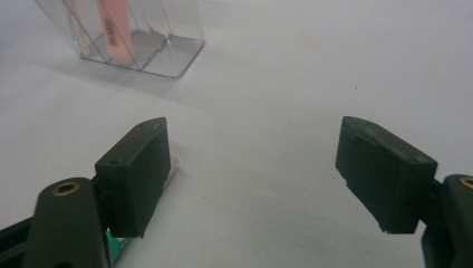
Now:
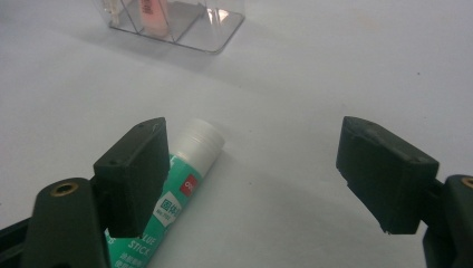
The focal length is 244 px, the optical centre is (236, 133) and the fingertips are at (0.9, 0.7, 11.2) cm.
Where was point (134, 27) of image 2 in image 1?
[102, 57]
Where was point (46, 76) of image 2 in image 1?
[20, 107]
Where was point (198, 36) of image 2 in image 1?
[161, 63]
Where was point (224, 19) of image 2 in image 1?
[185, 46]
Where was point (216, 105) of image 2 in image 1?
[176, 126]
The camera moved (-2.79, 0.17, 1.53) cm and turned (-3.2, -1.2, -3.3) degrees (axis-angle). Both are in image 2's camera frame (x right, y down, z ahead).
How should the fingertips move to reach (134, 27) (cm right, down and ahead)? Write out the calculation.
Match in image 1: (102, 57)
Lens distortion: small
Corrected for the turn = (102, 57) rotated by (3.2, 1.2, 3.3) degrees = (111, 35)
Parallax in x = 111 - 134 = -23 px
Pixels from centre = 111 - 236 = -125 px
Depth = (focal length * move right - pixels from centre * move ahead) / parallax = (244 * (-2.79) - (-125) * 1.53) / (-23) = (-680.76 - (-191.25)) / (-23) = -489.51 / (-23) = 21.3 cm
Right of the camera ≈ -9.0 cm
Down from the camera ≈ -9.4 cm
Offset = (right, down, depth) - fingertips = (-9.0, -9.4, 21.3) - (0.9, 0.7, 11.2) = (-9.9, -10.1, 10.1) cm
Between the fingers? no
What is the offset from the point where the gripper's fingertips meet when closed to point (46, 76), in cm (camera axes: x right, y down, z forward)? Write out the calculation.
Match in image 1: (20, 107)
Lens distortion: small
Corrected for the turn = (20, 107) rotated by (3.2, 1.2, 3.3) degrees = (29, 82)
Parallax in x = 29 - 46 = -17 px
Pixels from centre = 29 - 236 = -207 px
Depth = (focal length * move right - pixels from centre * move ahead) / parallax = (244 * (-2.79) - (-207) * 1.53) / (-17) = (-680.76 - (-316.71)) / (-17) = -364.05 / (-17) = 21.4 cm
Right of the camera ≈ -16.9 cm
Down from the camera ≈ -5.1 cm
Offset = (right, down, depth) - fingertips = (-16.9, -5.1, 21.4) - (0.9, 0.7, 11.2) = (-17.8, -5.8, 10.2) cm
Between the fingers? no
